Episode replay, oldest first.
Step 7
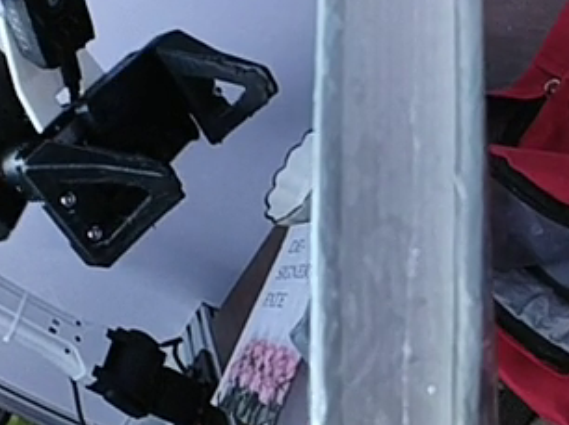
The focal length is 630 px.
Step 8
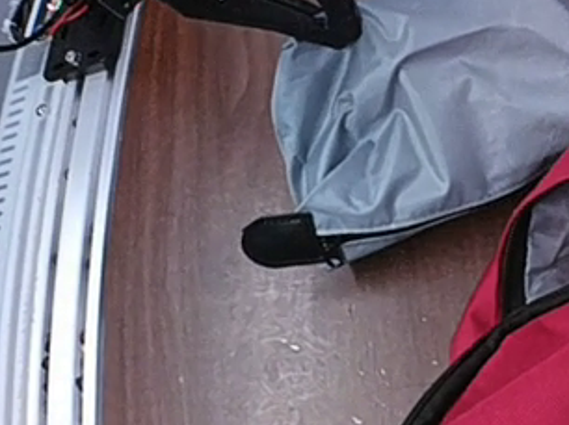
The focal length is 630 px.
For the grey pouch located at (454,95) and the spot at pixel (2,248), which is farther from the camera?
spot at pixel (2,248)
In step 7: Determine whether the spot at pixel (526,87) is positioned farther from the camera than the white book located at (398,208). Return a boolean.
True
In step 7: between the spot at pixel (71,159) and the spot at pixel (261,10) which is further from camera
spot at pixel (261,10)
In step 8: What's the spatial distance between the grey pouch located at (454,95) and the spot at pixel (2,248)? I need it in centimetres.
33.5
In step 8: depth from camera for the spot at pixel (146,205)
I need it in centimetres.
39.4
